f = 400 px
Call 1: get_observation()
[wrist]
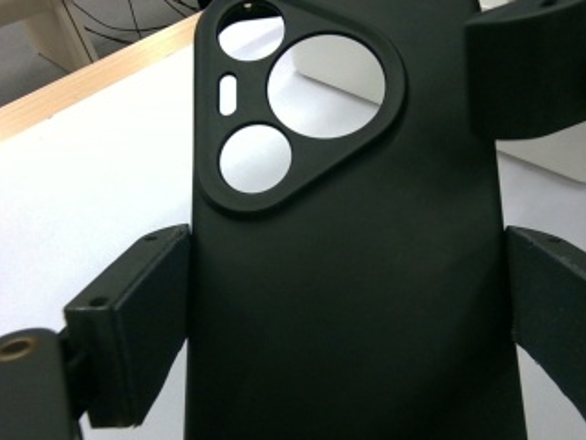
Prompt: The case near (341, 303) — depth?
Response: 82 mm

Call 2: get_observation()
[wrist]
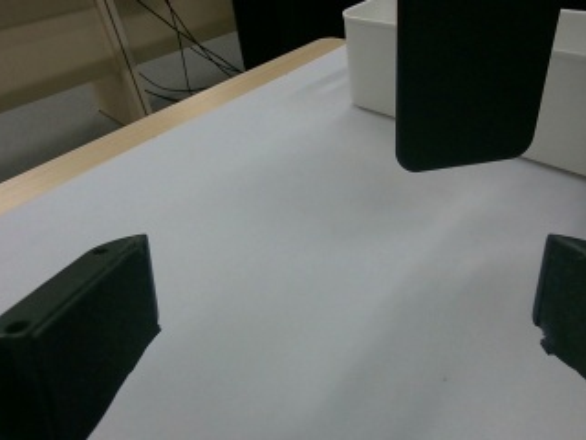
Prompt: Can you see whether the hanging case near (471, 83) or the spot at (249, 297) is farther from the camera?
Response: the spot at (249, 297)

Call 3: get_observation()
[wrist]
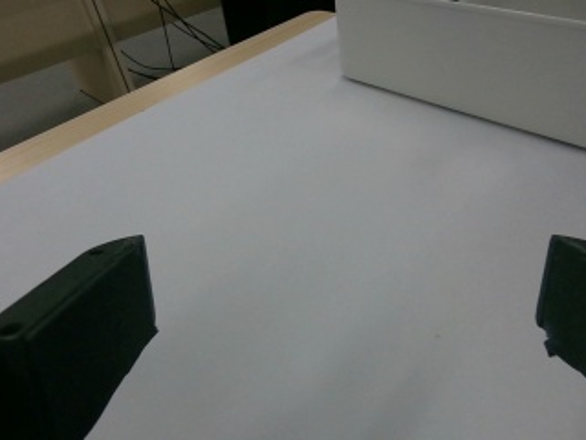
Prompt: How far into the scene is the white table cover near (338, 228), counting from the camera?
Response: 275 mm

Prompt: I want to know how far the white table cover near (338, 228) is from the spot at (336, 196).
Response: 33 mm

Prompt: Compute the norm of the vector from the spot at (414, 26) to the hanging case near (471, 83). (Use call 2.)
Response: 42 mm

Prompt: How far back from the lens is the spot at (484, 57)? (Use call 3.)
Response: 314 mm

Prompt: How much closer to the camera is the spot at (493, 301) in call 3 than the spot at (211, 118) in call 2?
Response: 229 mm

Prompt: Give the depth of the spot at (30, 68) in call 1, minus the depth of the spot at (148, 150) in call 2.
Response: 1419 mm

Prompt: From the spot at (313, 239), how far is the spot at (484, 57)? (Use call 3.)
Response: 207 mm

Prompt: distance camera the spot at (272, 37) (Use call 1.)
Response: 422 mm

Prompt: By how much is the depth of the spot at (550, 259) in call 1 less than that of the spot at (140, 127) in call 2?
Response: 418 mm

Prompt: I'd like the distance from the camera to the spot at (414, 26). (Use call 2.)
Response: 181 mm

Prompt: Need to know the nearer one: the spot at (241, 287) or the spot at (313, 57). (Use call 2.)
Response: the spot at (241, 287)

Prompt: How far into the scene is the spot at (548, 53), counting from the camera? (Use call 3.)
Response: 281 mm

